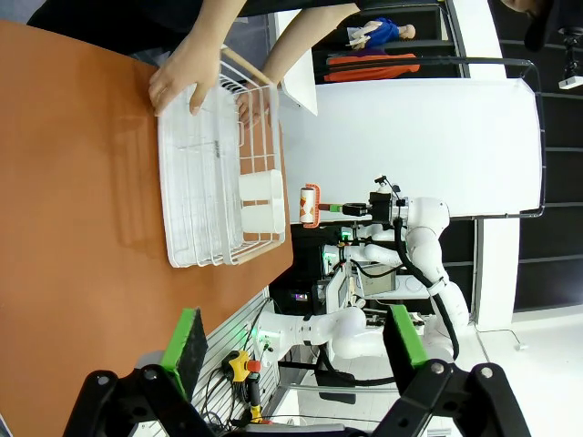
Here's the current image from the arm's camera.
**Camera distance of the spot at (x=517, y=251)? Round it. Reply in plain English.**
10 ft, roughly.

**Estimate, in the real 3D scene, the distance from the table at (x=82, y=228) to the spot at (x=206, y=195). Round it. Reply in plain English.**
Somewhere around 1 ft.

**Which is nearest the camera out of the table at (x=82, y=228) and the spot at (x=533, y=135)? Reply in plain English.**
the table at (x=82, y=228)

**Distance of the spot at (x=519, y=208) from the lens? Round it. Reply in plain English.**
It's about 6 ft away.

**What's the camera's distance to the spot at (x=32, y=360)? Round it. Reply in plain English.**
It's 1 ft away.

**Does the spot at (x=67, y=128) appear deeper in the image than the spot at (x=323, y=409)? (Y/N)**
N

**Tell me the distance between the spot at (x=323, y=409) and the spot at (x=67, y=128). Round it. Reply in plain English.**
I get 8 ft.

